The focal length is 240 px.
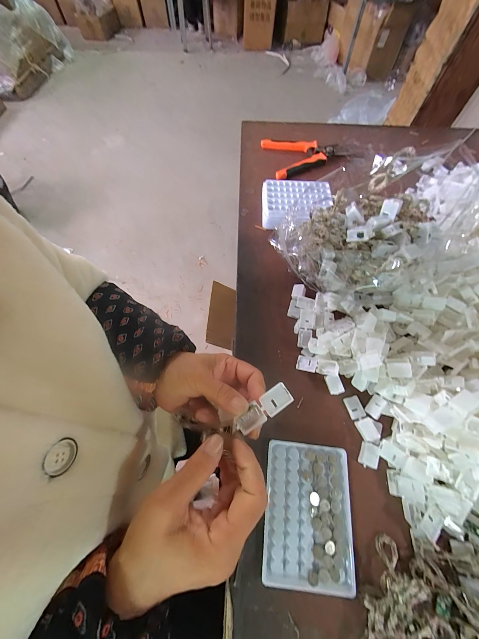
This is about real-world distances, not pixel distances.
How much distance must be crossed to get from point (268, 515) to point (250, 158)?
67.2 cm

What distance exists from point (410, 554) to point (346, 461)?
0.103 metres

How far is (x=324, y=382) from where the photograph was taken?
33.3 cm

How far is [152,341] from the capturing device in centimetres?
26.4

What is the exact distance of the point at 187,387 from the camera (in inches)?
9.15

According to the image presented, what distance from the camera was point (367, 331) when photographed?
1.075ft

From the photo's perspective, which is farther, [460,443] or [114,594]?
[460,443]

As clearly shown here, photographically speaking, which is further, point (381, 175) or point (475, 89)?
point (475, 89)

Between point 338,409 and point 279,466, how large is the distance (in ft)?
0.350

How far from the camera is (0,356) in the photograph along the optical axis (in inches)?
6.35

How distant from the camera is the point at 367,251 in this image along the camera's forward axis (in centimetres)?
31.6

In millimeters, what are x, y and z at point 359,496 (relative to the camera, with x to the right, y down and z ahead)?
(141, 208, 281)

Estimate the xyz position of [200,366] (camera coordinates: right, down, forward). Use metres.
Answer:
(-0.040, 0.048, 0.244)

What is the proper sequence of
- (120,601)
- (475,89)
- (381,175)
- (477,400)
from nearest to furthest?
(120,601) → (477,400) → (381,175) → (475,89)

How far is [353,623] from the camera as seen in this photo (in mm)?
233

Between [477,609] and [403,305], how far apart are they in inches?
12.56

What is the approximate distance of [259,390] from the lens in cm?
23.2

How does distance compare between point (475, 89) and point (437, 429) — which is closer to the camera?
point (437, 429)

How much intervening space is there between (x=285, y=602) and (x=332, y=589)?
0.049 metres

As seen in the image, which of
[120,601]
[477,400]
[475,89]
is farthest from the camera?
[475,89]

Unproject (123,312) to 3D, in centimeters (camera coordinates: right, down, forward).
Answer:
(-14.6, -0.9, 30.1)

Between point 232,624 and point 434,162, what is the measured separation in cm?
85.0

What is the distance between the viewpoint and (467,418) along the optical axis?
9.94 inches
